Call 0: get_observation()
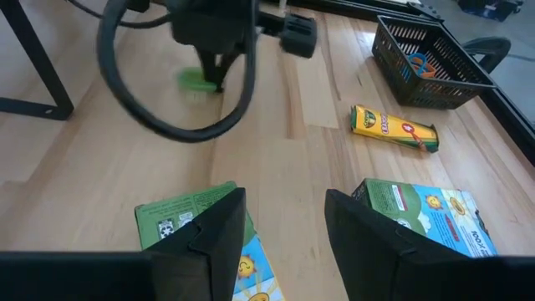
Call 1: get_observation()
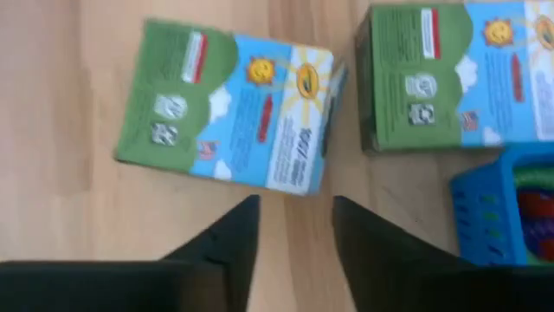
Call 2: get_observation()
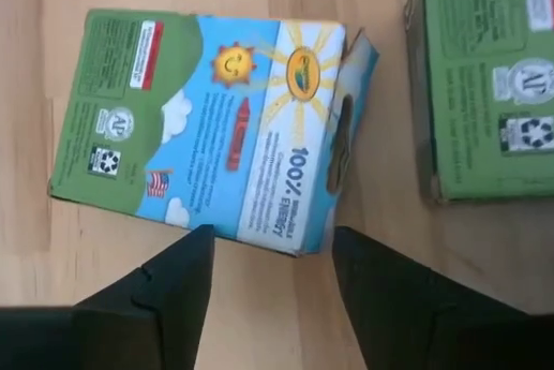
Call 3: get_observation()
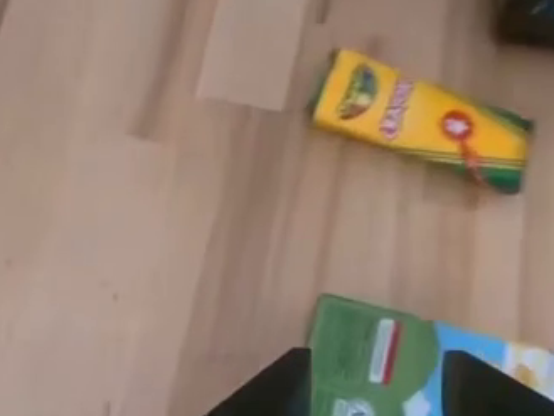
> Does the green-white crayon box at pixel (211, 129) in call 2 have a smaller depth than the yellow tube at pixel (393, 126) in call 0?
yep
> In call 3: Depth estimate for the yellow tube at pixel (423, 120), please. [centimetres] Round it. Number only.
24
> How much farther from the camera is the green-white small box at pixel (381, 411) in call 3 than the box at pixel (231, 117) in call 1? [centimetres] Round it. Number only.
7
